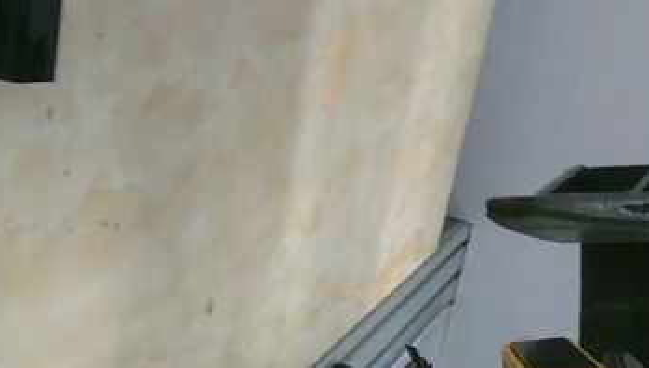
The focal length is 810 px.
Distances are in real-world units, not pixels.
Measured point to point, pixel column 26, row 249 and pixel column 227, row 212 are 9 centimeters apart.
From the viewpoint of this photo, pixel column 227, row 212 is 32 centimeters away.
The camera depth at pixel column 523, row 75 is 59 centimeters.
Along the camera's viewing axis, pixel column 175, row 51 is 26 centimeters out.
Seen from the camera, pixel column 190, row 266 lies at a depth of 31 centimeters.
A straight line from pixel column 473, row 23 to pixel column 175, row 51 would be 28 centimeters long.
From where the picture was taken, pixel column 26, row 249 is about 23 centimeters away.
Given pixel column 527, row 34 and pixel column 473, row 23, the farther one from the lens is pixel column 527, row 34.
